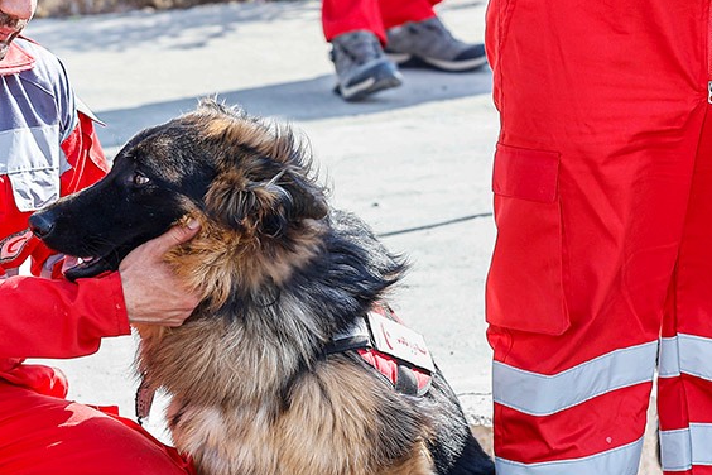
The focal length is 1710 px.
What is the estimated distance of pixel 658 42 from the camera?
337 cm

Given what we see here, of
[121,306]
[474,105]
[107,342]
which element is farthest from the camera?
[474,105]

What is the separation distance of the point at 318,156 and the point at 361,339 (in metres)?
3.08

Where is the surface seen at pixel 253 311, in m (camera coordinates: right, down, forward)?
(-0.20, 0.15, 3.39)

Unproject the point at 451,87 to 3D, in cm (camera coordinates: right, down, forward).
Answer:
(42, -66, 761)

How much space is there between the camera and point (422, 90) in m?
7.57

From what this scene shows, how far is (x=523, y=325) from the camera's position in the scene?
3.50 metres

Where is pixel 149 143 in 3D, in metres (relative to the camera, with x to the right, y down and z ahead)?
(-0.40, -0.18, 3.33)

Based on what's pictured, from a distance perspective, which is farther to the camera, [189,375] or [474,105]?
[474,105]

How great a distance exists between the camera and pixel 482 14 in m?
8.80

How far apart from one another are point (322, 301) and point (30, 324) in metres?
0.58

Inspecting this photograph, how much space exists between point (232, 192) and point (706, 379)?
1103 mm

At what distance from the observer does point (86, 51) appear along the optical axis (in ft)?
26.8

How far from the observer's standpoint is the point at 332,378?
3.39m

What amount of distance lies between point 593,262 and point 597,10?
50cm

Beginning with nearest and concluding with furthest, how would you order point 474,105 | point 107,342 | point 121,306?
1. point 121,306
2. point 107,342
3. point 474,105

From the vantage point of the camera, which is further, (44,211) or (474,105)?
(474,105)

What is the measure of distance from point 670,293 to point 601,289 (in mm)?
283

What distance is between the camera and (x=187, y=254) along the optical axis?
3.34 m

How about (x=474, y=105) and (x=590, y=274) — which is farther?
(x=474, y=105)

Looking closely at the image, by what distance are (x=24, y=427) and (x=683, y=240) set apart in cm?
143

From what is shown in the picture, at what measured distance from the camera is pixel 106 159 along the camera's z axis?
3.92 meters

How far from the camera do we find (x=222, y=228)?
3.32m
